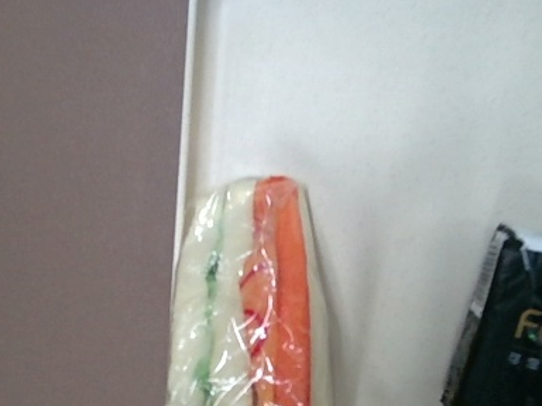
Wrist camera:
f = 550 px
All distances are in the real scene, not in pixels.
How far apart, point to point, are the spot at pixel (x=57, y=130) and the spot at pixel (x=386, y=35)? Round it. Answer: About 15 cm.
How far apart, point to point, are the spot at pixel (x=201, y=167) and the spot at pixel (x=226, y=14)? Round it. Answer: About 6 cm.
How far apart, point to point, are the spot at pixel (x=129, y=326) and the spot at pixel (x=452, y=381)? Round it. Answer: About 14 cm.
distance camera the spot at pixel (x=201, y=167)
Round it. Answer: About 23 cm.
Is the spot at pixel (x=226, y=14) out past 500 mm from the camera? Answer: No.
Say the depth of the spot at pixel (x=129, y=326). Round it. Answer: About 24 cm.
